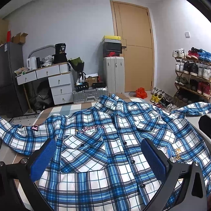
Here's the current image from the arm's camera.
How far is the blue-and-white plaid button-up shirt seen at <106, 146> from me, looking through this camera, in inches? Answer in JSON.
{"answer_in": 12.2}

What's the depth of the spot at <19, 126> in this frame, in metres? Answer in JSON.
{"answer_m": 0.314}

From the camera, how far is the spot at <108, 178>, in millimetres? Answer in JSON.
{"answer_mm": 203}

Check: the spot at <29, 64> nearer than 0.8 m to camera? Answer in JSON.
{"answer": false}

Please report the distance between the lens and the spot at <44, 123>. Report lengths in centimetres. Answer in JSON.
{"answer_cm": 35.2}

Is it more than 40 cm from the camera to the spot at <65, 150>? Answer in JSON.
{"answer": false}

